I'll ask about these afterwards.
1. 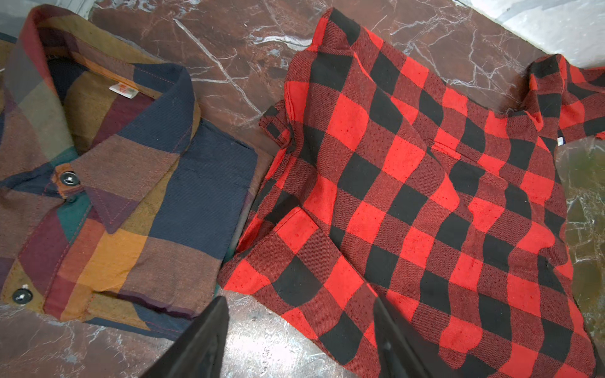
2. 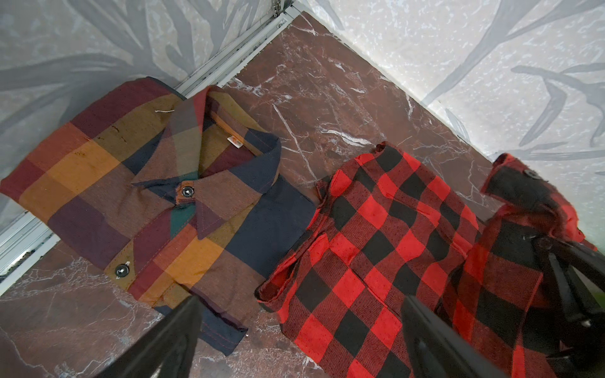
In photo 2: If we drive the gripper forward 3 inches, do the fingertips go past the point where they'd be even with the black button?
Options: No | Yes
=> No
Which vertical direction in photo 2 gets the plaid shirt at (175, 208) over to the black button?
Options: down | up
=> down
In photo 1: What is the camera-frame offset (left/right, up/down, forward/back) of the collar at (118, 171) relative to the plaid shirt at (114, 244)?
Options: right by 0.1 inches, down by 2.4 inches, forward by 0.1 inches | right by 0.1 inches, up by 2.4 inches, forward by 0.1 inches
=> right by 0.1 inches, up by 2.4 inches, forward by 0.1 inches
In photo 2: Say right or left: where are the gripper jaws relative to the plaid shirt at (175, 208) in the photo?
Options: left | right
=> right
